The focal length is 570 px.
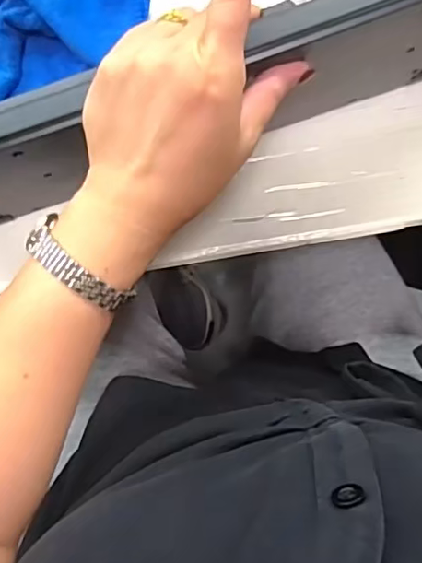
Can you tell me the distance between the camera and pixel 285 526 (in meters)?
0.208

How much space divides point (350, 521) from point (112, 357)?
327mm

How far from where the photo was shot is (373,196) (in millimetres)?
436

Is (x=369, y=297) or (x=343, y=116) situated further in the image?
(x=369, y=297)

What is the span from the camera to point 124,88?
276 millimetres

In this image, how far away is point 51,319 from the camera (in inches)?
11.30

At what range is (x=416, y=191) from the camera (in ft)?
1.418

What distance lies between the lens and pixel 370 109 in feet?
1.437

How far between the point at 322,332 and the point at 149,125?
0.319 meters

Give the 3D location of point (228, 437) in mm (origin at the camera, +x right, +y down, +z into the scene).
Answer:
(9, 84, 308)

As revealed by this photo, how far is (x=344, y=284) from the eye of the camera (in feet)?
1.820

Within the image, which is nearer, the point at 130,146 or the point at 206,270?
the point at 130,146

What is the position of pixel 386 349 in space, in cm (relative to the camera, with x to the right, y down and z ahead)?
(16.1, 6.2, 52.9)

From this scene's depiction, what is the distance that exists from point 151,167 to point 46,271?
0.252ft

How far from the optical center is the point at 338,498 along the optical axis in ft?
0.704

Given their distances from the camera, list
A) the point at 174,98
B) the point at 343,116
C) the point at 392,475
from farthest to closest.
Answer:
the point at 343,116 → the point at 174,98 → the point at 392,475

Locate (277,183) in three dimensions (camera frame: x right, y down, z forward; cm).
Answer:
(5.1, -7.6, 43.8)

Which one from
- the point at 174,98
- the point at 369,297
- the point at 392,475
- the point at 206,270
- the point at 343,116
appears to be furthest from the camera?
the point at 206,270

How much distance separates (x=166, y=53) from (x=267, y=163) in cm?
18.4

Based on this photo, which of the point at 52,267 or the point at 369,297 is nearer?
the point at 52,267

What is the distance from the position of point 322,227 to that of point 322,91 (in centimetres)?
10.1

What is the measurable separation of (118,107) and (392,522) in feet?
0.717

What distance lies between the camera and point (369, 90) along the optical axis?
419 mm
